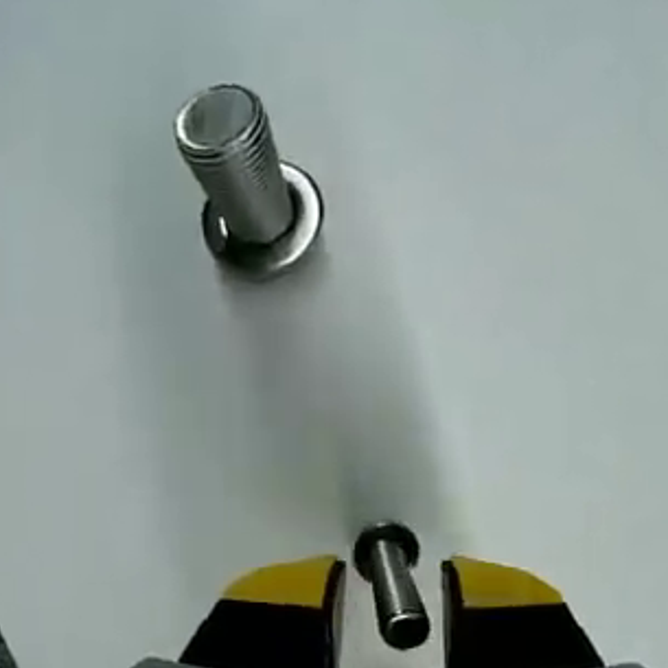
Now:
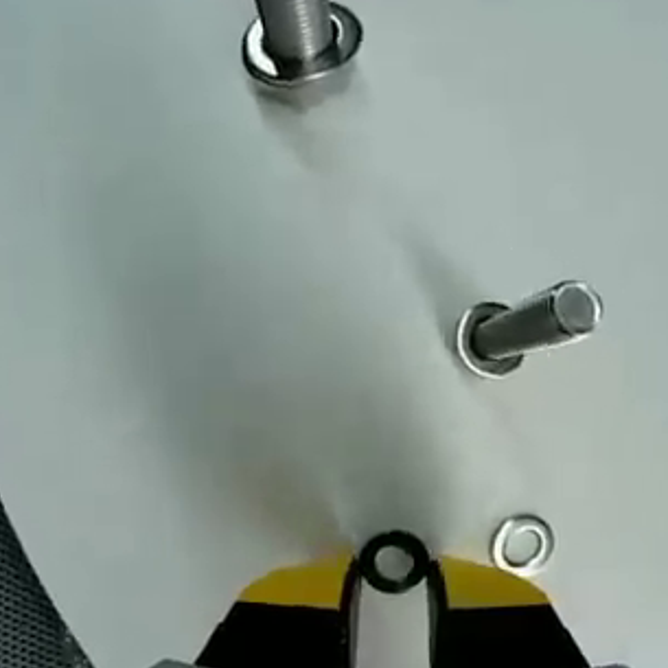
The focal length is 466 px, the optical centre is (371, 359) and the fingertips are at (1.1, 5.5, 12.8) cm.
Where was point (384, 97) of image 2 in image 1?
[352, 251]
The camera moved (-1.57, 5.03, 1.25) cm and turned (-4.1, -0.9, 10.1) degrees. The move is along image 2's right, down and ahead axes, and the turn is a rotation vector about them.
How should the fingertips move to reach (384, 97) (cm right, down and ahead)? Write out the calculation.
Match in image 1: (352, 251)
Lens distortion: too large to triangulate
Estimated depth ≈ 13.4 cm
Right of the camera ≈ 0.4 cm
Down from the camera ≈ -8.5 cm
From the fingertips = (right, down, depth) − fingertips = (0.4, -8.5, 13.4) − (1.1, 5.5, 12.8) = (-0.7, -14.0, 0.6) cm
Between the fingers? no
